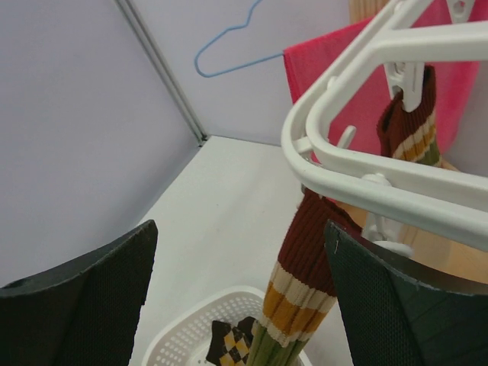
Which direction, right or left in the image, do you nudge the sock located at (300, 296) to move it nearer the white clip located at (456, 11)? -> right
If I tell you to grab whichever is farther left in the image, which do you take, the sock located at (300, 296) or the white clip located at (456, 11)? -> the sock
